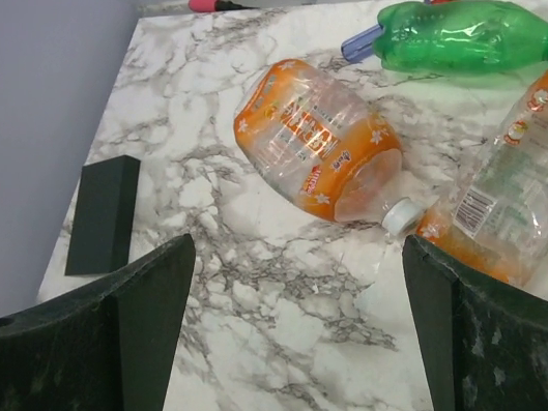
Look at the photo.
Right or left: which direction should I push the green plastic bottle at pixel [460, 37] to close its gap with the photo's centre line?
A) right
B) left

B)

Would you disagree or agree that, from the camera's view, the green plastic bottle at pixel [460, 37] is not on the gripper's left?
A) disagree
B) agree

B)

